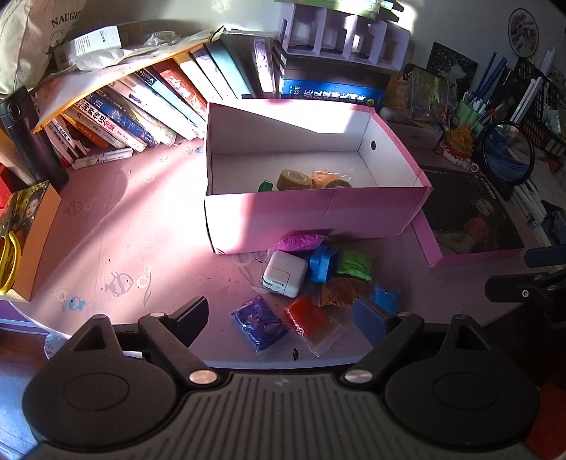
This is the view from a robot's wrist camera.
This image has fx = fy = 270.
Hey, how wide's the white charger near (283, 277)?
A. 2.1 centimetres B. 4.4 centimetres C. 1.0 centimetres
B
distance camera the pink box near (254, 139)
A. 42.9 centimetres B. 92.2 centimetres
A
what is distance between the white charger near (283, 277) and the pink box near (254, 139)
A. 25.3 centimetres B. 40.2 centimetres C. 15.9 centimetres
A
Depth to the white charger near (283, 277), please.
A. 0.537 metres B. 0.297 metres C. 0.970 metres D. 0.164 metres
B
